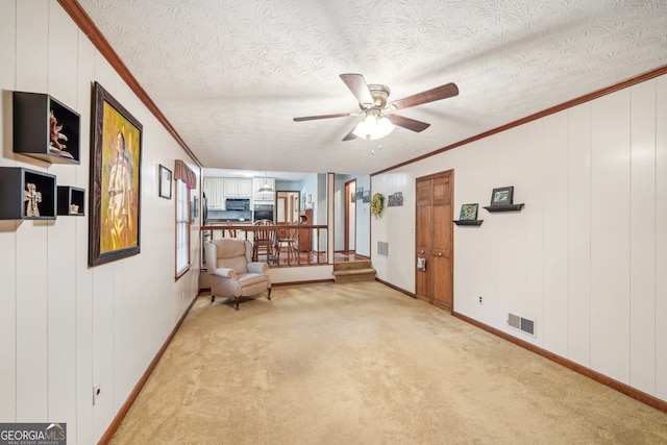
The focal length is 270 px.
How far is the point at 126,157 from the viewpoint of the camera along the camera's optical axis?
1924 millimetres

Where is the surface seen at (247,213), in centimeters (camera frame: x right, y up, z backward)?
(-287, 31, -916)

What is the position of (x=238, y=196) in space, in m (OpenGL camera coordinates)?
(-3.08, 0.84, -8.87)

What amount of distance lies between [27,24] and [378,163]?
15.3 ft

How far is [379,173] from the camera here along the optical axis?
6.13 m

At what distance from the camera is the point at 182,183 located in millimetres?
4023

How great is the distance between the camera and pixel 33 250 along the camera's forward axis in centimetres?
111

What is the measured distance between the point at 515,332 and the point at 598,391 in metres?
0.87

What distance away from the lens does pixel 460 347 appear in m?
2.96

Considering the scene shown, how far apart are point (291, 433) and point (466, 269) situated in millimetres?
2997

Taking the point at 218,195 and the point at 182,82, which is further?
the point at 218,195

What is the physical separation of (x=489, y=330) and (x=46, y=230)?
159 inches

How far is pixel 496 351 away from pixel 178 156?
14.4 feet

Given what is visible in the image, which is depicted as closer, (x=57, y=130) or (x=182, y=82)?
(x=57, y=130)

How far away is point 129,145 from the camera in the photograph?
1.98 meters

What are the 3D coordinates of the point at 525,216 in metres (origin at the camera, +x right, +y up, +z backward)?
(2.09, 0.07, -2.98)

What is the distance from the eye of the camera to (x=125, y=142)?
6.26ft

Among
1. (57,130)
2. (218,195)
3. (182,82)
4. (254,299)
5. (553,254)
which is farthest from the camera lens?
(218,195)

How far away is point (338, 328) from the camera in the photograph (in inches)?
137

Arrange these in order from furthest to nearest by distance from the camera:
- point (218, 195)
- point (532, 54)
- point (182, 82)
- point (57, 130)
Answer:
point (218, 195) > point (182, 82) > point (532, 54) > point (57, 130)

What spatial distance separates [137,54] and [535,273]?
3.93 m

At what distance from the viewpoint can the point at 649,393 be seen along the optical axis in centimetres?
205

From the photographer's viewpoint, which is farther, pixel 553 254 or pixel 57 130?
pixel 553 254
